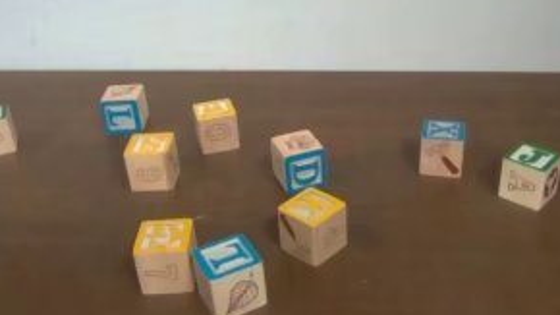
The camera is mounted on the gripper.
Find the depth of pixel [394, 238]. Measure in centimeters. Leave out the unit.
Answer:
39.3
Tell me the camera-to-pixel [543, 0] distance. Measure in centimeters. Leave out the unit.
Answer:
56.7
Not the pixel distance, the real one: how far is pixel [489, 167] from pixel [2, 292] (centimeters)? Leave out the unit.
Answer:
33.5
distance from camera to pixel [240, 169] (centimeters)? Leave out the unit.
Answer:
48.0
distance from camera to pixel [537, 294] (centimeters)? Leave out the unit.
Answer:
34.1
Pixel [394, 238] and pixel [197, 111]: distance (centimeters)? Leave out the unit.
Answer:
19.3
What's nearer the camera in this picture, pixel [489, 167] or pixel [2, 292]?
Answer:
pixel [2, 292]
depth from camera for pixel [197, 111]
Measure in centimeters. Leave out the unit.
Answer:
49.9
